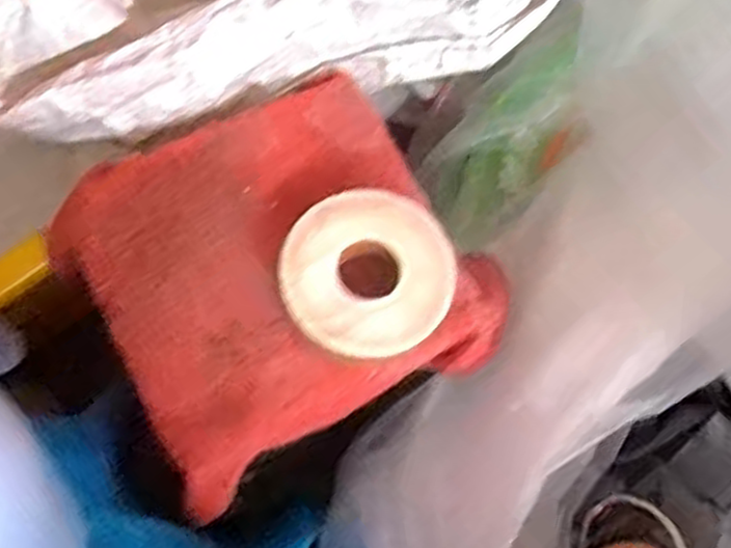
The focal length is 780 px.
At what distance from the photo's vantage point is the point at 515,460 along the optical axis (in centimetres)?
48.1

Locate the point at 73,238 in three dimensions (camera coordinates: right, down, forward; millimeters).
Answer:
(-176, -22, 468)

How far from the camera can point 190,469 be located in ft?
1.439

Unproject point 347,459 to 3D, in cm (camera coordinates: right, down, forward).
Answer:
(-1.4, 13.8, 58.0)

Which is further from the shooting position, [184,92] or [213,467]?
[184,92]

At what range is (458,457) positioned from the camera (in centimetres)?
50.8

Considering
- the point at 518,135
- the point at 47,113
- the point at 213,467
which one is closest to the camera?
the point at 213,467

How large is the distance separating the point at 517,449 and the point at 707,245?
204 mm

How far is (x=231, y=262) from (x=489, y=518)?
22.1 cm

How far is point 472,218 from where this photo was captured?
67.6 cm

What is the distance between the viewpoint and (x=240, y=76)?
0.517 m

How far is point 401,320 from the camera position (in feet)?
1.442

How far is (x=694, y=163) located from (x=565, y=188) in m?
0.097

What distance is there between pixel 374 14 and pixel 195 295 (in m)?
0.219

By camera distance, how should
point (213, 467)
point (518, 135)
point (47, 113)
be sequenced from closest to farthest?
point (213, 467)
point (47, 113)
point (518, 135)

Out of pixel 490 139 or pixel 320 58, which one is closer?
pixel 320 58

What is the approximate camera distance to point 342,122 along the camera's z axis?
0.517 m

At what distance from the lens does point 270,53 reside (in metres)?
0.513

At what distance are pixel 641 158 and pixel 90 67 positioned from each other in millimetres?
389

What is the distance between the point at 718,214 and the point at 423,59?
231 mm

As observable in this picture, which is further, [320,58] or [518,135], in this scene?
[518,135]

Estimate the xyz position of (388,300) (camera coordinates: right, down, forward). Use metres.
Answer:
(0.013, 0.015, 0.442)

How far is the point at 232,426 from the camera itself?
17.43 inches
